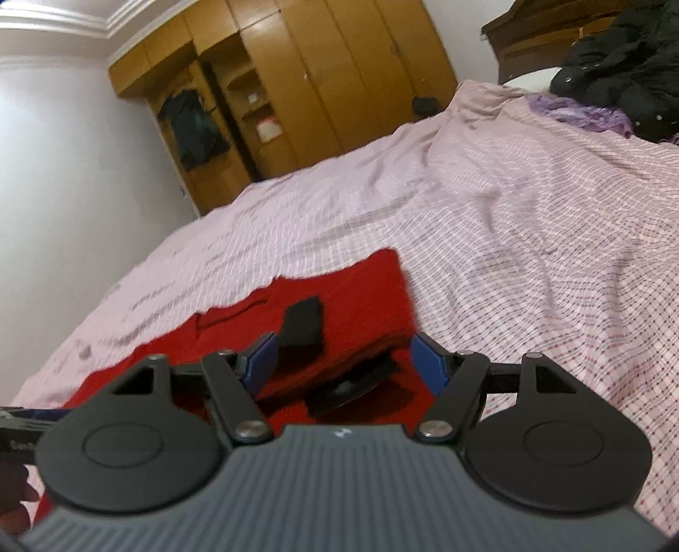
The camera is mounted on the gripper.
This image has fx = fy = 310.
What depth does the camera see the surface at (x=349, y=185) at, in feet? Use a full sentence. -> In camera coordinates, the surface at (x=349, y=185) has a depth of 2.4 feet.
Report the depth value at the surface at (x=253, y=356). I need it in feet. Use a full sentence. -> Seen from the camera, the surface at (x=253, y=356) lies at a depth of 0.3 feet.
Estimate the distance between the camera and the surface at (x=298, y=156). I need it in feet. Use a full sentence. -> The distance between the lens and the surface at (x=298, y=156) is 8.8 feet.
Say whether the surface at (x=284, y=85) is located less than 4 feet from the camera that shot this. Return a boolean. -> false
